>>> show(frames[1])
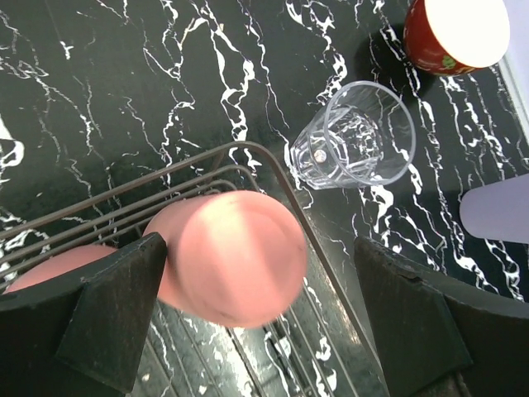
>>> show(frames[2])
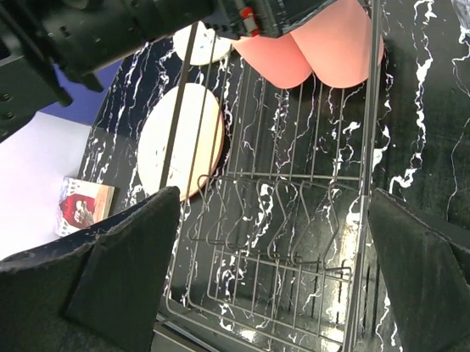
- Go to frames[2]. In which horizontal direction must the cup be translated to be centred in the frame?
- Left.
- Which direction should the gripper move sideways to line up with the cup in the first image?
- Right.
